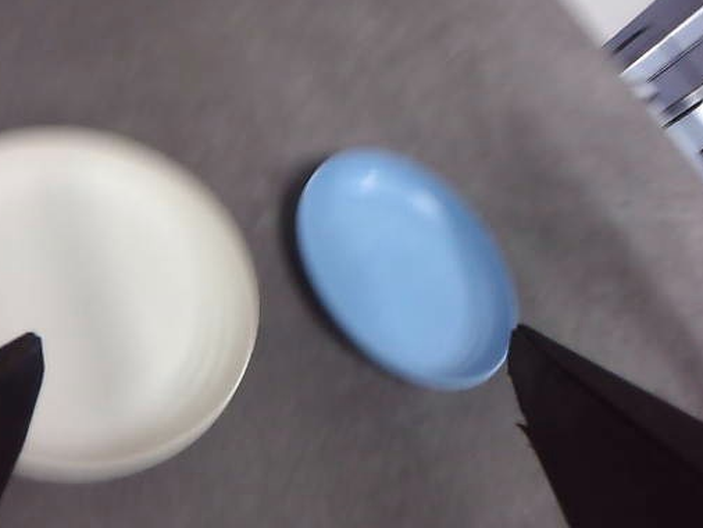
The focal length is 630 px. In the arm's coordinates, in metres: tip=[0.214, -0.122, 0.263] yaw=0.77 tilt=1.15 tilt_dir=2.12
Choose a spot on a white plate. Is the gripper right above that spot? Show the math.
White plate: pixel (68, 235)
Spot straight below the gripper: below the image
Gap right in the image ~ -0.033 m
Gap up in the image ~ 0.185 m
Image right, in the arm's axes = (cos(yaw), sin(yaw)) = (cos(0.77), sin(0.77)) = (0.718, 0.696)
Image up, in the arm's axes = (-sin(yaw), cos(yaw)) = (-0.696, 0.718)
Move = gap right * image right + gap up * image up = -0.033 * (0.718, 0.696) + 0.185 * (-0.696, 0.718) = (-0.152, 0.110) m
Target = tip + move = (0.214, -0.122) + (-0.152, 0.110) = (0.062, -0.012) m
Distance to move = sqrt((-0.152)**2 + 0.110**2) = 0.188 m
Lined up (within 0.02 m)? 0.188 >= 0.02, so no
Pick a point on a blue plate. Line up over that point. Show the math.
Blue plate: pixel (404, 267)
Spot straight below the gripper: below the image
Gap right in the image ~ 0.224 m
Gap up in the image ~ 0.240 m
Image right, in the arm's axes = (cos(yaw), sin(yaw)) = (cos(0.77), sin(0.77)) = (0.718, 0.696)
Image up, in the arm's axes = (-sin(yaw), cos(yaw)) = (-0.696, 0.718)
Move = gap right * image right + gap up * image up = 0.224 * (0.718, 0.696) + 0.240 * (-0.696, 0.718) = (-0.006, 0.328) m
Target = tip + move = (0.214, -0.122) + (-0.006, 0.328) = (0.208, 0.206) m
Distance to move = sqrt((-0.006)**2 + 0.328**2) = 0.328 m
Lined up to begin with (within 0.02 m)? 0.328 >= 0.02, so no
